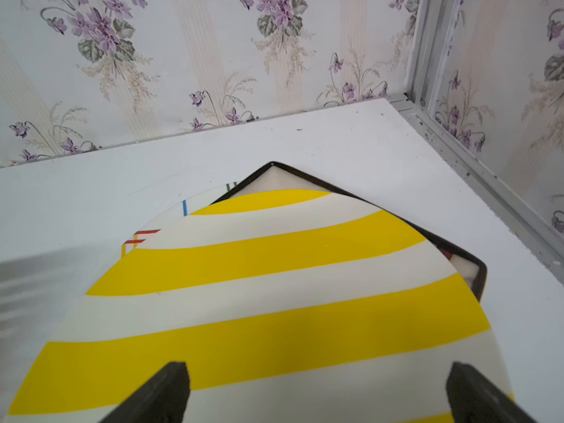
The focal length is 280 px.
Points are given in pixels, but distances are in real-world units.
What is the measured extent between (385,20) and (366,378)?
45.1 cm

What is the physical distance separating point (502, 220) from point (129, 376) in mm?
311

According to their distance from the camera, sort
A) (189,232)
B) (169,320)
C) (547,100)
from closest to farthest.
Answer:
(169,320), (189,232), (547,100)

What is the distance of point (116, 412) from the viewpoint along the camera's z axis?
0.067m

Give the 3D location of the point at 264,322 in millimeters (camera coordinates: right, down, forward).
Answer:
(-11, 71, 190)

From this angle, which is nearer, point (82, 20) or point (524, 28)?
point (524, 28)

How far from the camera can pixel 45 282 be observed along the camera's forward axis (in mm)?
258

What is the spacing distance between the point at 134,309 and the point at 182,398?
5.52 inches

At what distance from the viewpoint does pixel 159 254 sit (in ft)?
0.777

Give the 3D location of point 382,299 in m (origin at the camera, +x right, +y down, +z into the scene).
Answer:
(0.069, 0.056, 0.180)

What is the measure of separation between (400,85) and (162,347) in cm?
49.1

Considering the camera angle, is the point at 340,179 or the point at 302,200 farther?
the point at 340,179

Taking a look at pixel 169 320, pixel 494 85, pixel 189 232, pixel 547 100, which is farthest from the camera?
pixel 494 85

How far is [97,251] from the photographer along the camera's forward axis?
0.274 m

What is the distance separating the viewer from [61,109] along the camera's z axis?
41.3cm

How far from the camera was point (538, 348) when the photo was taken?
16.1 cm

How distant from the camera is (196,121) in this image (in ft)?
1.467

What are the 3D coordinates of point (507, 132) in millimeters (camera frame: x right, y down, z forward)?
(289, -94, 324)

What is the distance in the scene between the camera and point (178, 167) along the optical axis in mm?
353

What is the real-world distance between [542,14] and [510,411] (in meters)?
0.383

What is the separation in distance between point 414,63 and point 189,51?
0.345 m

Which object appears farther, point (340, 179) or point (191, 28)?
point (191, 28)

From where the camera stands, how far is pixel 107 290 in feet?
0.712
